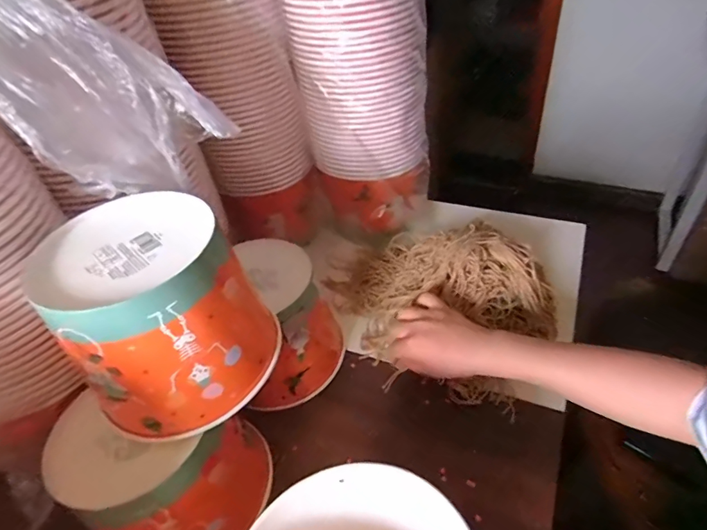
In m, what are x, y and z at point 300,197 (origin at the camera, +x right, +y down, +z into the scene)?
(-0.076, -0.100, 0.666)

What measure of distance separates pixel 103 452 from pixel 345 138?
422mm

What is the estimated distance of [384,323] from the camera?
58.4cm

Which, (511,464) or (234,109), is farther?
(234,109)

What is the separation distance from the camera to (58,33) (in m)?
0.304

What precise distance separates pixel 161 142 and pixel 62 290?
0.418 feet

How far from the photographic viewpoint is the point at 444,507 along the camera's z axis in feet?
0.989

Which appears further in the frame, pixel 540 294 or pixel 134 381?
pixel 540 294

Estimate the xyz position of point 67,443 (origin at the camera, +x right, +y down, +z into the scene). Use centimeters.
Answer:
(-22.7, 14.3, 37.5)

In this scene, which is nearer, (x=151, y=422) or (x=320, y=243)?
(x=151, y=422)

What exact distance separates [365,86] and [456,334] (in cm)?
30.9

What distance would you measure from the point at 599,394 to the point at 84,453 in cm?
44.2

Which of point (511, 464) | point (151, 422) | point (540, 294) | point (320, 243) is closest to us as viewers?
point (151, 422)

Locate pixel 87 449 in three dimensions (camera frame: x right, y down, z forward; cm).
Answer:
(-21.1, 14.7, 37.2)

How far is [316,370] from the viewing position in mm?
525

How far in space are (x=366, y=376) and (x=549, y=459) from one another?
21.7 cm

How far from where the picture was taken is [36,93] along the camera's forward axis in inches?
12.29

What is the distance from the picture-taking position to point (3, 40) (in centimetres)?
30.7

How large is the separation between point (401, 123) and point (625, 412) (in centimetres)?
41.1

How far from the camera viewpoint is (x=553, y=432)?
0.455m

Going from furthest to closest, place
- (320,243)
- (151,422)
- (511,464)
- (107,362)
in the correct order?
(320,243), (511,464), (151,422), (107,362)

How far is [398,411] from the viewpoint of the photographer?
1.642 feet

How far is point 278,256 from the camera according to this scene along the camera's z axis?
0.514 m
